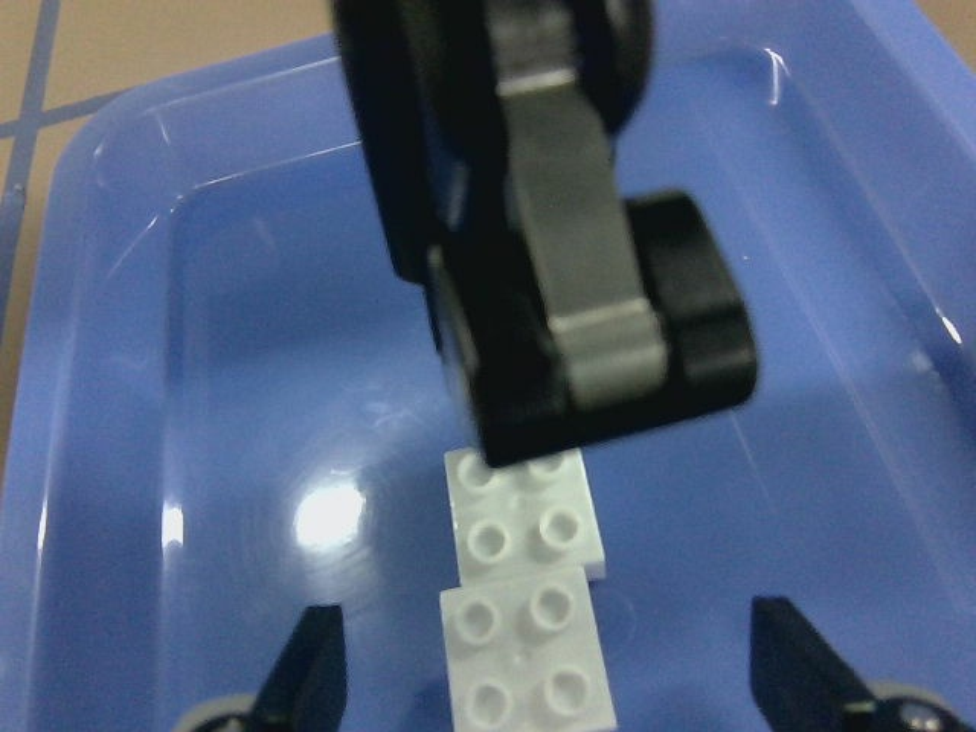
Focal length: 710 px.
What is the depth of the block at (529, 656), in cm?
14.5
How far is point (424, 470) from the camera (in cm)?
18.9
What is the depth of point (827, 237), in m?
0.205
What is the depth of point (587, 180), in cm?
6.5
